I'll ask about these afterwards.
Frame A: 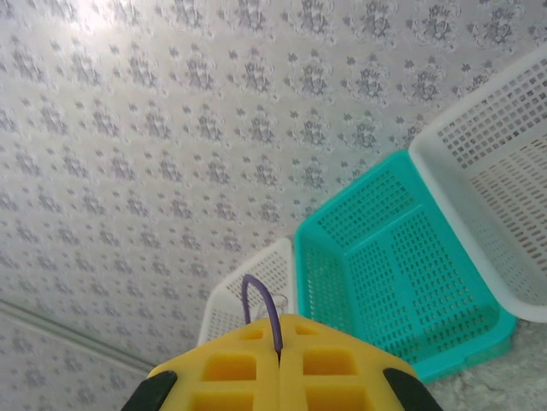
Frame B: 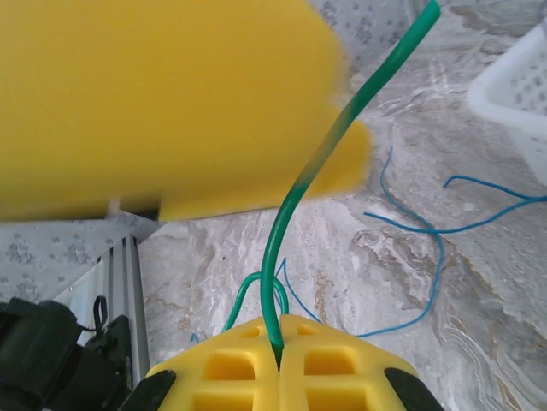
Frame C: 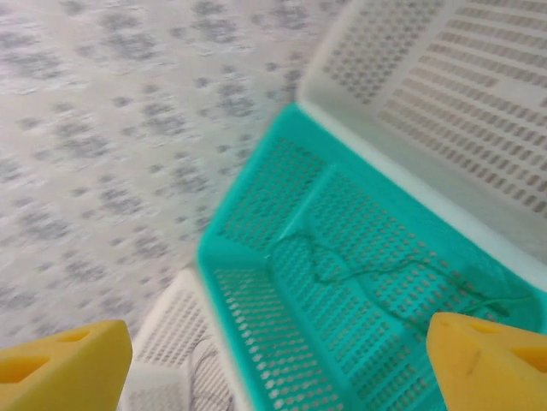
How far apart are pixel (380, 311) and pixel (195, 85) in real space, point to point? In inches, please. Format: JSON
{"estimate_in": 12.7}
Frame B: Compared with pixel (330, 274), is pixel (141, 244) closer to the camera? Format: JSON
{"estimate": false}
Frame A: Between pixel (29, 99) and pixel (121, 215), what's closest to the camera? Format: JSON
{"estimate": "pixel (29, 99)"}
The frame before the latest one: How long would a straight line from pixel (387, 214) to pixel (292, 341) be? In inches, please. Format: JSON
{"estimate_in": 11.7}
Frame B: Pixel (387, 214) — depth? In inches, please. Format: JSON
{"estimate_in": 13.8}
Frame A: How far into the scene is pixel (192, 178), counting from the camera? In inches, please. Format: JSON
{"estimate_in": 24.2}
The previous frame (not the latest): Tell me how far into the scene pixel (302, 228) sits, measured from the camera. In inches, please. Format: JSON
{"estimate_in": 15.8}
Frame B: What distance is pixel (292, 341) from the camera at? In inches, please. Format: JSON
{"estimate_in": 3.0}
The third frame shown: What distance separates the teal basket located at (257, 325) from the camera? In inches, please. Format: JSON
{"estimate_in": 15.9}
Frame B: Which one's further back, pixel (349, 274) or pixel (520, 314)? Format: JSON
{"estimate": "pixel (349, 274)"}
